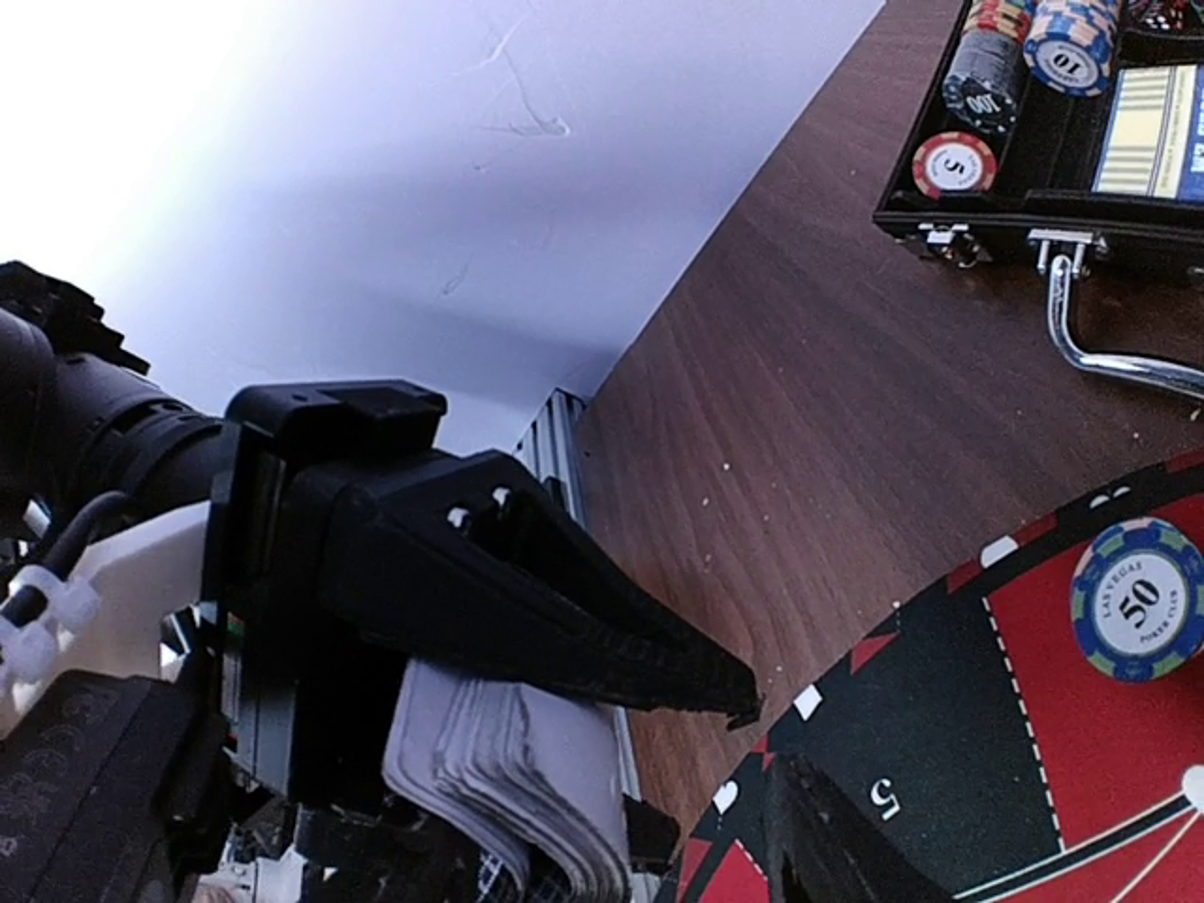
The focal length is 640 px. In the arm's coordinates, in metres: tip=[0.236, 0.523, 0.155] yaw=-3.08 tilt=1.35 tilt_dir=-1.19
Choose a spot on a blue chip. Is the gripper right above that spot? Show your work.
Blue chip: at (1139, 578)
Spot straight below the gripper: (621, 788)
Offset right in the image ≈ 0.070 m
Offset up in the image ≈ 0.035 m
Image right, in the arm's axes = (cos(yaw), sin(yaw)) = (cos(-3.08), sin(-3.08)) = (-0.998, -0.062)
Image up, in the arm's axes = (-sin(yaw), cos(yaw)) = (0.062, -0.998)
Move = offset right × image right + offset up × image up = 0.070 × (-0.998, -0.062) + 0.035 × (0.062, -0.998) = (-0.068, -0.039) m
Goal = tip + move = (0.236, 0.523) + (-0.068, -0.039) = (0.168, 0.484) m
Length of the move = √((-0.068)² + (-0.039)²) = 0.078 m
Lined up (within 0.02 m)? 0.078 ≥ 0.02, so no
